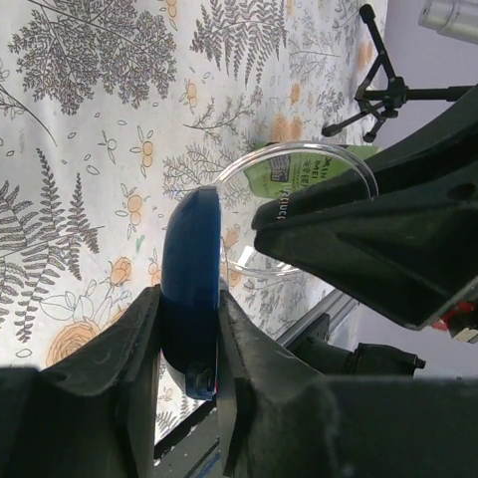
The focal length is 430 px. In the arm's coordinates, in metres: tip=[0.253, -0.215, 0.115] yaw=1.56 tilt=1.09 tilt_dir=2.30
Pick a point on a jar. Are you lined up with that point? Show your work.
Jar: at (189, 249)
Spot straight below the gripper: (11, 252)
Error right in the picture ≈ -0.009 m (as if seen from straight overhead; perspective puts the point's pixel right of the landing spot)
Error up in the picture ≈ 0.021 m
Picture right, in the arm's axes = (cos(yaw), sin(yaw)) = (cos(1.56), sin(1.56)) = (0.011, 1.000)
Picture up, in the arm's axes = (-sin(yaw), cos(yaw)) = (-1.000, 0.011)
Move = error right × picture right + error up × picture up = -0.009 × (0.011, 1.000) + 0.021 × (-1.000, 0.011) = (-0.021, -0.009) m
New position = tip + move = (0.253, -0.215) + (-0.021, -0.009) = (0.232, -0.224) m
Distance to move = √((-0.021)² + (-0.009)²) = 0.023 m
Lined up (within 0.02 m)? 0.023 ≥ 0.02, so no
